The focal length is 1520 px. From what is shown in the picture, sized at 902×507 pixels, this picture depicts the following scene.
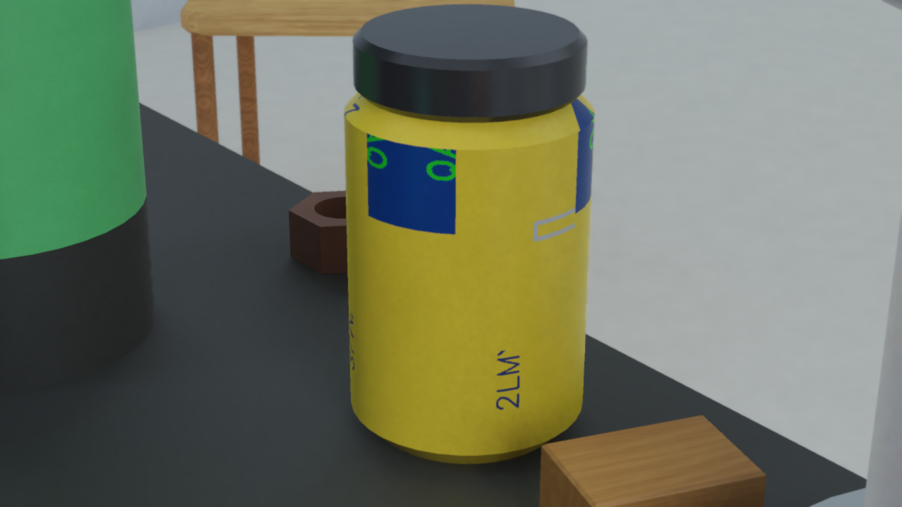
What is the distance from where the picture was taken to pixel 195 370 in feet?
1.42

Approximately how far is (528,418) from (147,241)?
0.14 metres

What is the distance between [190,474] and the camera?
0.38m

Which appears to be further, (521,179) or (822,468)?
(822,468)

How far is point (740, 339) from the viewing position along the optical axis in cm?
212.5

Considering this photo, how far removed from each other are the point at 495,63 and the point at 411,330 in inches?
2.73

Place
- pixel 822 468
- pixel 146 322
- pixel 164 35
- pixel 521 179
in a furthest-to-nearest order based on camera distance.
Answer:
pixel 164 35 → pixel 146 322 → pixel 822 468 → pixel 521 179

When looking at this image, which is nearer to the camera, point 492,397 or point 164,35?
point 492,397

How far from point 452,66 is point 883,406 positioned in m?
0.14

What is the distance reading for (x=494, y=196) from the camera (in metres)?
0.35

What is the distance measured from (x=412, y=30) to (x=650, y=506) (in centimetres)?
12.7

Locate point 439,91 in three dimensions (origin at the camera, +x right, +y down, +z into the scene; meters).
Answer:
(-0.003, -0.037, 0.344)

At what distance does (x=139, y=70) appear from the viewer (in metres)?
3.35

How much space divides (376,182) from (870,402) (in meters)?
1.71

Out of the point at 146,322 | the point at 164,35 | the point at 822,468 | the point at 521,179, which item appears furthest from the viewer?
the point at 164,35

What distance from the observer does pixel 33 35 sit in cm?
38.8

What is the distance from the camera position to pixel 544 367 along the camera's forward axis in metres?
0.38

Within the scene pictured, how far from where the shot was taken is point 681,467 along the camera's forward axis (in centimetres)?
33.4

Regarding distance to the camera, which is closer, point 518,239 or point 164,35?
point 518,239

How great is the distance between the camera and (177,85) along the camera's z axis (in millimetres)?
3251

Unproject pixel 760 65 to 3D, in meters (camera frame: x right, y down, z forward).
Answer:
(0.698, -0.425, 3.417)

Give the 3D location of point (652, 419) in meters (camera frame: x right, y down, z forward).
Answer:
(0.054, 0.045, 0.407)
